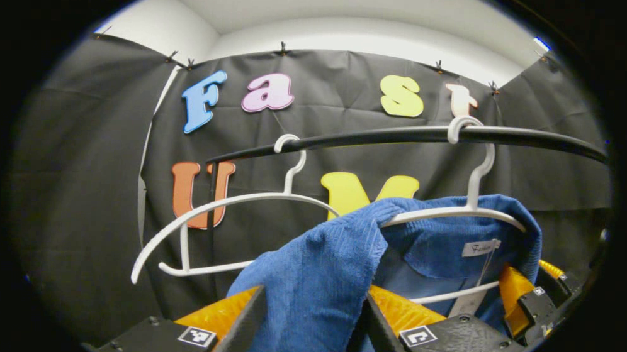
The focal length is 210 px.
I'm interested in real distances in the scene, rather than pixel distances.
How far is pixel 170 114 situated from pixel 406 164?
97.6cm

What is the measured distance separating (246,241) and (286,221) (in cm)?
16.6

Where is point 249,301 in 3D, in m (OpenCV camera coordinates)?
(-0.041, 0.089, 0.099)

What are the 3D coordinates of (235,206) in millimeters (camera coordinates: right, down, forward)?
(-265, 112, 636)

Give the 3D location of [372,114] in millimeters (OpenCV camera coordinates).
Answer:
(213, -262, 685)

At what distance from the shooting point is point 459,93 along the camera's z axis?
26.07 inches

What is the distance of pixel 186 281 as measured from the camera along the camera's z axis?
23.71 inches

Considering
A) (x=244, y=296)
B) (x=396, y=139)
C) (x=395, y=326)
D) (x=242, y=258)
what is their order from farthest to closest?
(x=242, y=258)
(x=396, y=139)
(x=244, y=296)
(x=395, y=326)

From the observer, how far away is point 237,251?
633mm

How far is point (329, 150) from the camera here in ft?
2.210

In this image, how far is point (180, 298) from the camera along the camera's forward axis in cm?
59.3

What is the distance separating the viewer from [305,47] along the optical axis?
74.6 cm

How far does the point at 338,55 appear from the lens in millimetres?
715

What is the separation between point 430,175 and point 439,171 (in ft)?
0.150

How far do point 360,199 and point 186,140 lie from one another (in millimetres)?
699

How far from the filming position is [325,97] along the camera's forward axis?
0.692 meters

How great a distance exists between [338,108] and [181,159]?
2.050 ft

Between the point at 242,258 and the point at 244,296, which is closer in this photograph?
the point at 244,296

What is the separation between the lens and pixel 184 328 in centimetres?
5.1

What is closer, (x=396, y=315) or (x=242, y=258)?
(x=396, y=315)

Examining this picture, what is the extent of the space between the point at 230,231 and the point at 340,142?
1.927 feet

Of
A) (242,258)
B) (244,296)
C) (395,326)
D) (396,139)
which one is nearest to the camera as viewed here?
(395,326)
